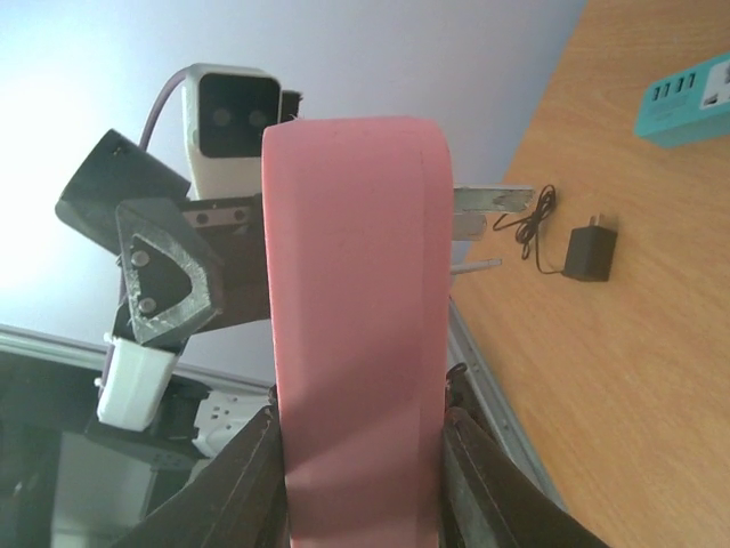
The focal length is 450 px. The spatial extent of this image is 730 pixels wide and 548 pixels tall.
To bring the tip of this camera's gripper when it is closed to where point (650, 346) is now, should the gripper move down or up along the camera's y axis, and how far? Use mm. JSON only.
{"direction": "down", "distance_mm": 26}

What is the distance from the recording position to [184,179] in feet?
0.972

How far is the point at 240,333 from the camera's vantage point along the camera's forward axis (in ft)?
2.706

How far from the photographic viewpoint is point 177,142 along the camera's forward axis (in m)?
0.665

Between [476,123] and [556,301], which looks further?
[476,123]

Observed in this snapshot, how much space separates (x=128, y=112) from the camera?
636 millimetres

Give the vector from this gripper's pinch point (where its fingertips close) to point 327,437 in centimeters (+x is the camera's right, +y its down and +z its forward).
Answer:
(-0.7, -0.3, -1.3)

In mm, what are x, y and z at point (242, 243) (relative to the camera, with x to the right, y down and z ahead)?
(-65, -15, 245)

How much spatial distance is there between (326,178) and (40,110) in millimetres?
744

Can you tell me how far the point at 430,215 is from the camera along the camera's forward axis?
0.244ft

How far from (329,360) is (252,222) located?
183 millimetres

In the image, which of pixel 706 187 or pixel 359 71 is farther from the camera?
pixel 359 71

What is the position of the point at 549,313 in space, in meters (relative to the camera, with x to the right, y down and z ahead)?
(0.202, 0.046, 0.481)

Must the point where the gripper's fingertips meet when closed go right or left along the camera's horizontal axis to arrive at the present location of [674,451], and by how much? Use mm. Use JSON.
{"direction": "right", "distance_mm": 218}

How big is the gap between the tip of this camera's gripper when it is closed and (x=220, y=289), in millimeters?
86

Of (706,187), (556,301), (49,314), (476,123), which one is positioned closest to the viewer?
(706,187)

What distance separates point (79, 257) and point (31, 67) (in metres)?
0.282

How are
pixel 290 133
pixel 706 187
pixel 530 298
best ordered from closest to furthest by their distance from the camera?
pixel 290 133 → pixel 706 187 → pixel 530 298

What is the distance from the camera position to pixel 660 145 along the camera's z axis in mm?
384

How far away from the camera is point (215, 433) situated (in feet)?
1.664

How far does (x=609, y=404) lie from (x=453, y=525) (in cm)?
35.7

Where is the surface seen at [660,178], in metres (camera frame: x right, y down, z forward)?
(0.259, -0.080, 0.384)

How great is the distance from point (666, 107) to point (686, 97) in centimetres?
1.6

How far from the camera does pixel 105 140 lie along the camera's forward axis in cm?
26.9

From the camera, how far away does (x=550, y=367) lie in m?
0.457

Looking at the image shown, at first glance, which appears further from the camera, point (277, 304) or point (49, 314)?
point (49, 314)

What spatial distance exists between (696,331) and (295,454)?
34.5 centimetres
